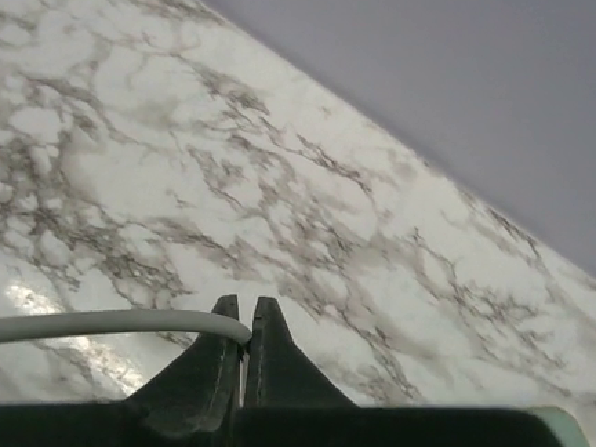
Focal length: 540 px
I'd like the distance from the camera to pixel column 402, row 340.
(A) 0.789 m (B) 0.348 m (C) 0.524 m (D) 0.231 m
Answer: C
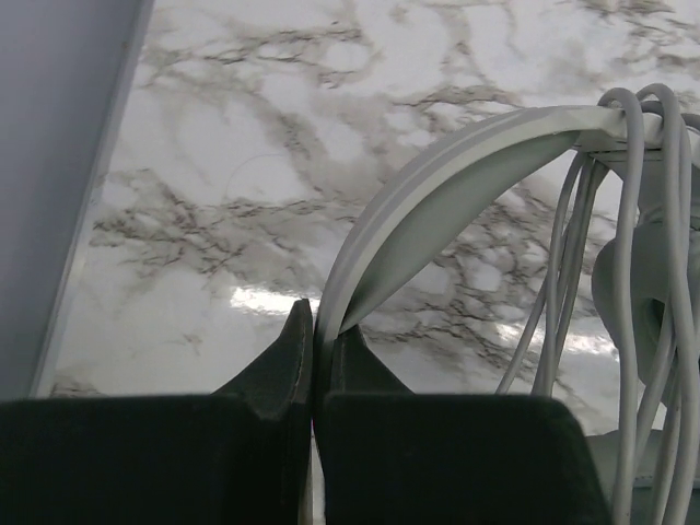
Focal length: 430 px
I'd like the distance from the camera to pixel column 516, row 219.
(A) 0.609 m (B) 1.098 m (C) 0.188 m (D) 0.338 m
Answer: D
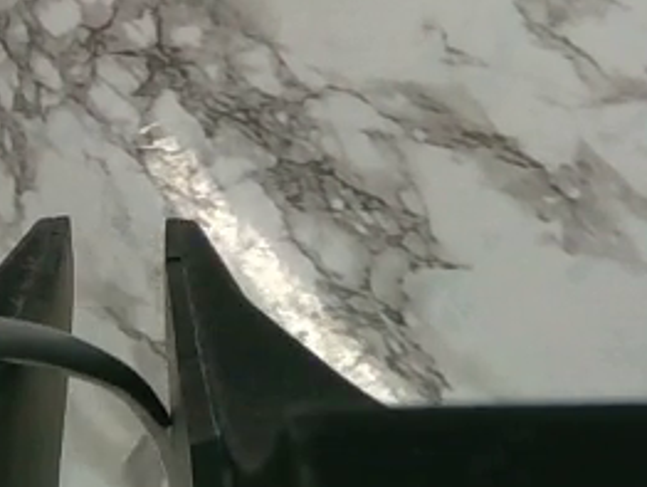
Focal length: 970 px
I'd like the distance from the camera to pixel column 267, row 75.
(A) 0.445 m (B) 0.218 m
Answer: A
